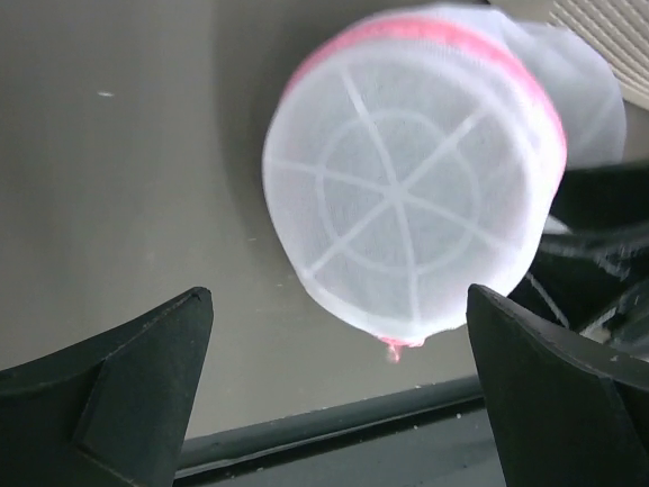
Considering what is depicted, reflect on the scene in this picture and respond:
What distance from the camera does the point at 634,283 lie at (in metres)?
0.185

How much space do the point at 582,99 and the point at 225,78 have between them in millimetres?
206

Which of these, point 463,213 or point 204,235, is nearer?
point 463,213

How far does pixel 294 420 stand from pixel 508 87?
28.7cm

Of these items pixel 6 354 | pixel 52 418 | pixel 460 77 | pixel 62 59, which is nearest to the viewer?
pixel 52 418

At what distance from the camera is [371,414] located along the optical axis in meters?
0.388

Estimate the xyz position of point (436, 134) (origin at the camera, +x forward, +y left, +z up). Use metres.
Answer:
(0.187, -0.048, 0.047)

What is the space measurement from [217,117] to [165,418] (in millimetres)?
198

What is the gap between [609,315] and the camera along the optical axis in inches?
7.83

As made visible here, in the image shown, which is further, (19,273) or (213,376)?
(213,376)

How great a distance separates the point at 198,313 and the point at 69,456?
64 millimetres

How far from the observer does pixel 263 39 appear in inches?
10.51

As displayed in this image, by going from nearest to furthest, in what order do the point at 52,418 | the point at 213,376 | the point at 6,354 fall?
the point at 52,418 < the point at 6,354 < the point at 213,376

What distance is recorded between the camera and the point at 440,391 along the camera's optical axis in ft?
1.376

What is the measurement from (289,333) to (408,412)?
0.527ft

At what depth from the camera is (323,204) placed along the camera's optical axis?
217mm

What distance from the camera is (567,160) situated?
0.845ft

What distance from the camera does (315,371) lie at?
0.345 m

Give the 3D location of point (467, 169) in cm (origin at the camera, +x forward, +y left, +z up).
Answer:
(18.9, -6.2, 3.2)

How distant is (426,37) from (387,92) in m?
0.027

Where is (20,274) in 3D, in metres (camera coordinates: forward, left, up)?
(0.242, 0.166, -0.017)

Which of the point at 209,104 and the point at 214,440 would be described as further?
the point at 214,440

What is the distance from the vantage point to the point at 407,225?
206 millimetres
